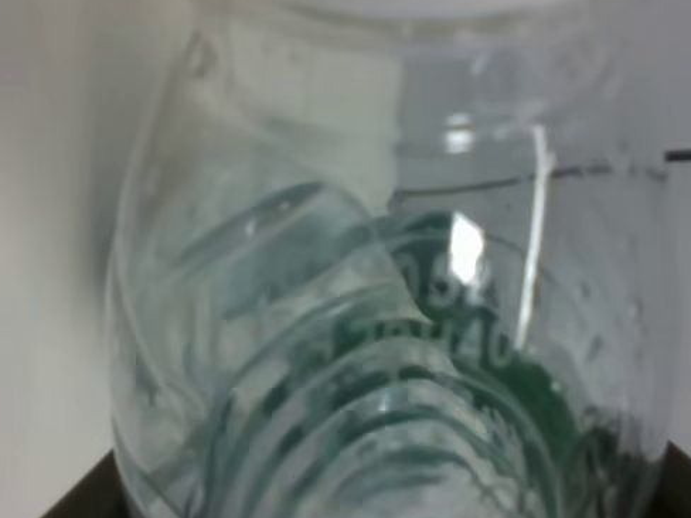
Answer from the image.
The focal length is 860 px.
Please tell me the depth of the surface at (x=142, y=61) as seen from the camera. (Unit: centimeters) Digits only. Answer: 24.9
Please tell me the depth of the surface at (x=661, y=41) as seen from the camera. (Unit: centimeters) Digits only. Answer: 30.4
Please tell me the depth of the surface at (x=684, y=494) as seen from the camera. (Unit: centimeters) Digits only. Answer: 10.3
